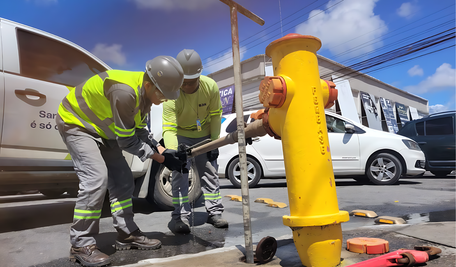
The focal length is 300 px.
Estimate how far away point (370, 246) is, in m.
1.73
